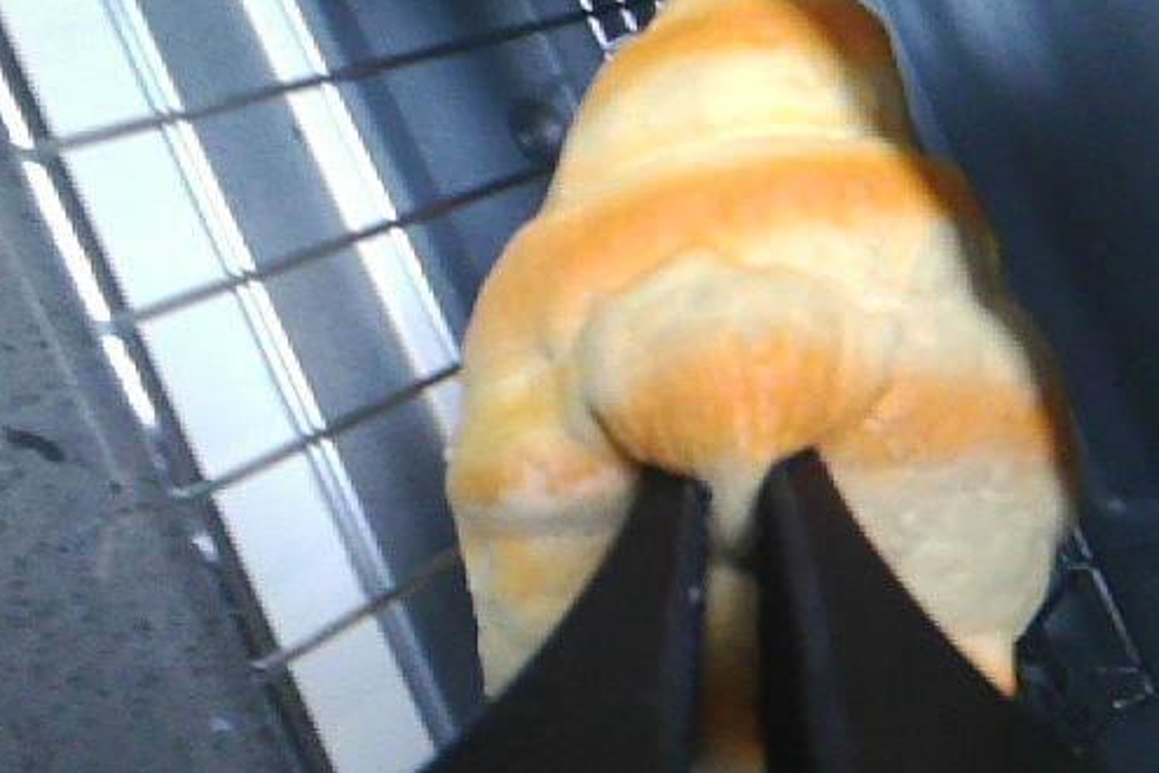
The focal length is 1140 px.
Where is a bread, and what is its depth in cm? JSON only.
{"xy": [750, 279], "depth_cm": 11.5}
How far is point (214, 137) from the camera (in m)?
0.191
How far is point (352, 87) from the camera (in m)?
0.208
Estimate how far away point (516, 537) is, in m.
0.117
